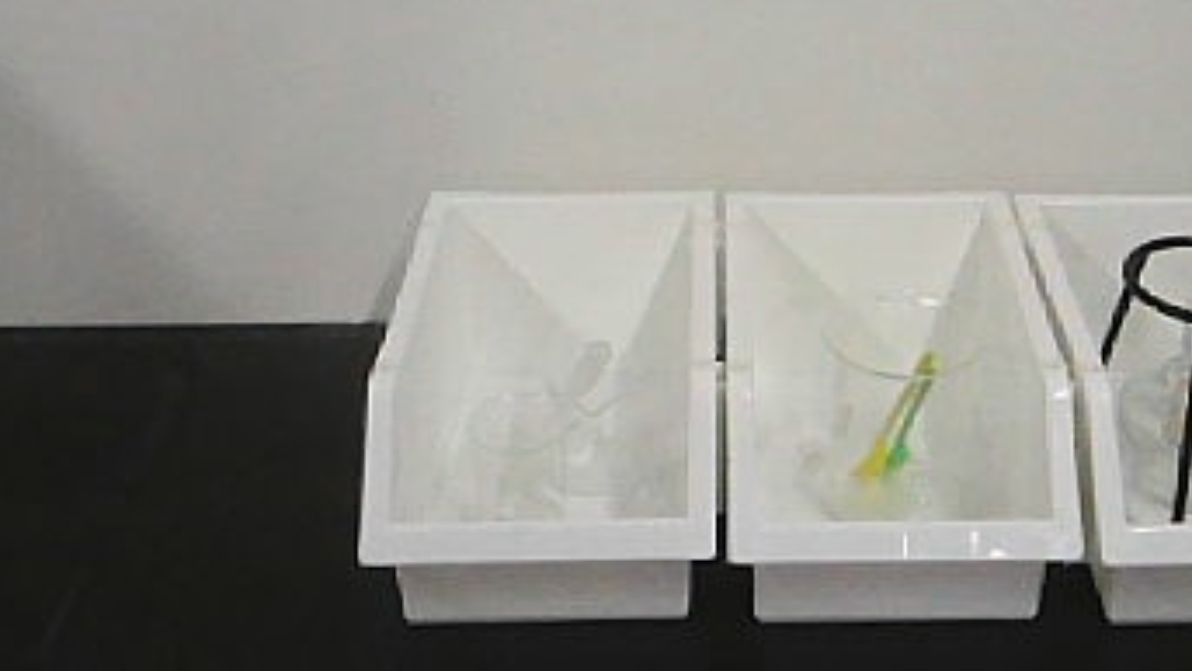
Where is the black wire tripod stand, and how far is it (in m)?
(1134, 297), 0.927 m
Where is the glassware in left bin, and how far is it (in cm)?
(557, 453), 88.0 cm
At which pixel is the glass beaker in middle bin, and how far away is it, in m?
(891, 380), 0.943 m
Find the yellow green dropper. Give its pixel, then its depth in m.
(887, 457), 0.860 m
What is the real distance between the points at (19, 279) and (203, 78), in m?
0.180
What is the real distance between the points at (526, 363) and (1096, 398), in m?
0.342
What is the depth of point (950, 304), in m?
0.939
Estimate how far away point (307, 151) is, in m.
0.972
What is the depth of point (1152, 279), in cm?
92.5
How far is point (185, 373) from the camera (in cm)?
96.8
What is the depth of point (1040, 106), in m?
0.970
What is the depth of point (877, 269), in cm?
93.2
